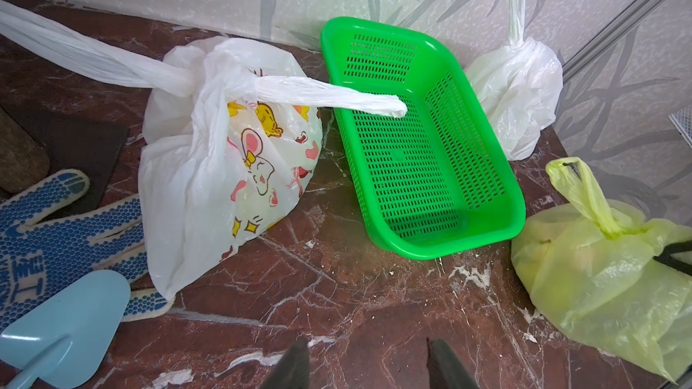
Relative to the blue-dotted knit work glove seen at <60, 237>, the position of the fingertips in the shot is lower.
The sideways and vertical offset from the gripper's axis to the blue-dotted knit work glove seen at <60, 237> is 29.7 cm left and 5.0 cm down.
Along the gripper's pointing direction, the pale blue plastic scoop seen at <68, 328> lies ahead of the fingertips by 9.6 cm.
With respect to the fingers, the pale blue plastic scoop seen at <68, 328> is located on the left.
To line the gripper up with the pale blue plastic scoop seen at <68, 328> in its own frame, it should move 26.4 cm left and 10.4 cm down.
